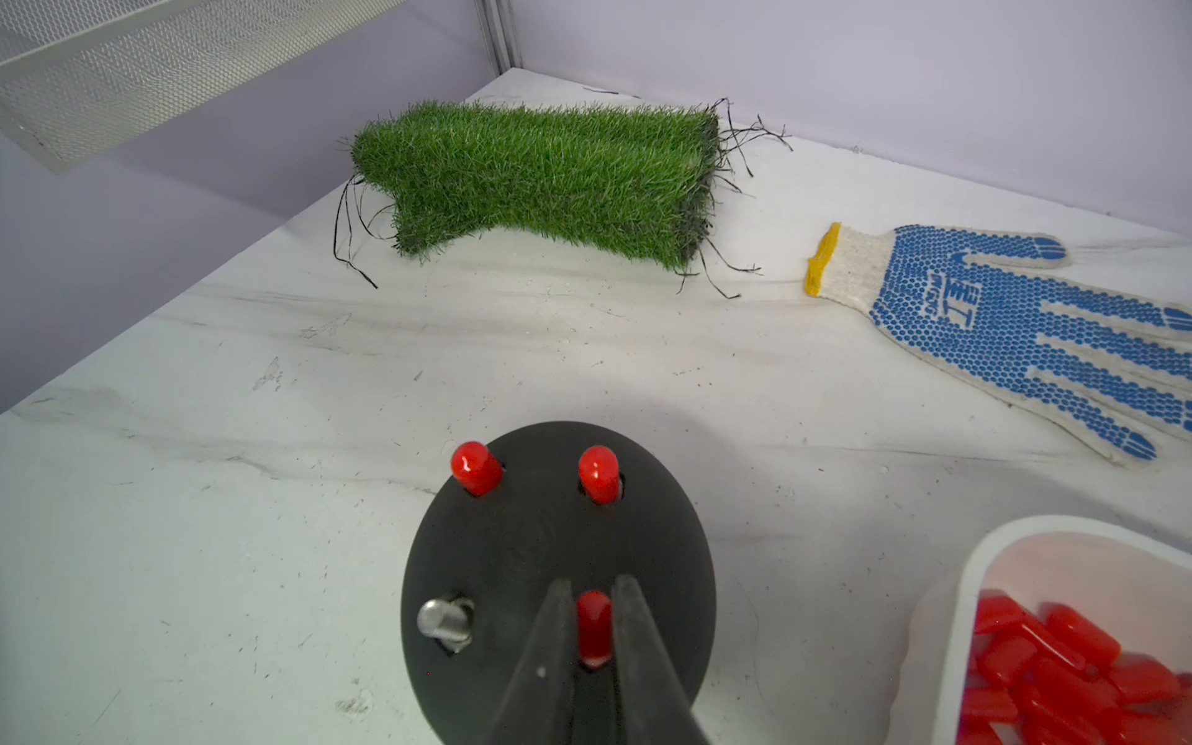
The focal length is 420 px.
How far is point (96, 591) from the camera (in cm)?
25.4
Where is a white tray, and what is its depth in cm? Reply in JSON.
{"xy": [967, 581], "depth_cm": 14.7}
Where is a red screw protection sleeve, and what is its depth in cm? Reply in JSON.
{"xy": [593, 626], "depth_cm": 9.3}
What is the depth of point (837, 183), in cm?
36.8
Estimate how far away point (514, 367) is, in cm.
30.6
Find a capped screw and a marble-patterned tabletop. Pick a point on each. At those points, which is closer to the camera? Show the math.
Capped screw: at (475, 467), depth ≈ 12.8 cm
Marble-patterned tabletop: at (258, 516), depth ≈ 26.7 cm
Compare the depths: 12.8 < 26.7
Answer: capped screw
